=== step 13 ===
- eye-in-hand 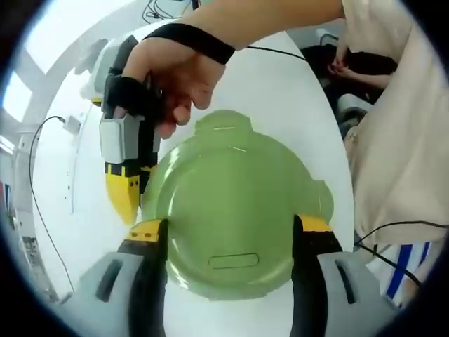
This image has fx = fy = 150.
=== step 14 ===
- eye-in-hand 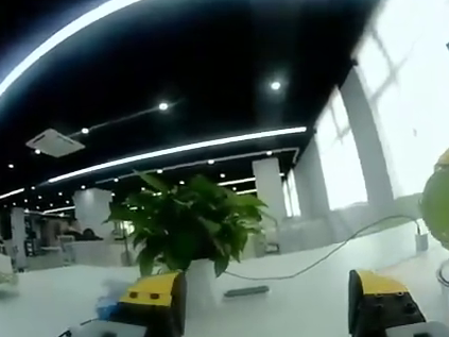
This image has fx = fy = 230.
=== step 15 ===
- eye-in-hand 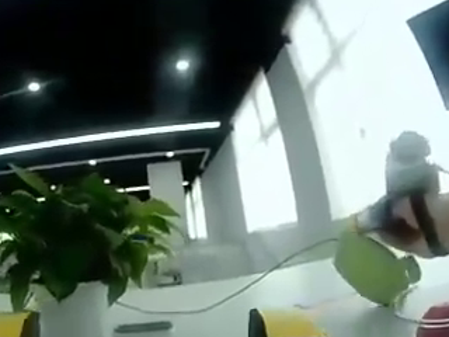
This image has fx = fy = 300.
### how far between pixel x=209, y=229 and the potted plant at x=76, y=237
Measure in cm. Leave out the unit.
591.7

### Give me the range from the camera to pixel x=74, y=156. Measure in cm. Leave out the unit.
464.3

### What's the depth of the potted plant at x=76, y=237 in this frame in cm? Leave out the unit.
36.9

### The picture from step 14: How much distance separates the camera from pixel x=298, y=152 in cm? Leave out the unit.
561.8

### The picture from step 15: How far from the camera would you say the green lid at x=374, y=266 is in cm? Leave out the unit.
43.0

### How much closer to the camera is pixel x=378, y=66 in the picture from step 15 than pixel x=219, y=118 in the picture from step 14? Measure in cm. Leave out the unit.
216.3

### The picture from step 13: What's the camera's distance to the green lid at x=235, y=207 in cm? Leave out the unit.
11.8

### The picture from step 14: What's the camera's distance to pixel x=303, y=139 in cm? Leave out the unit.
498.1

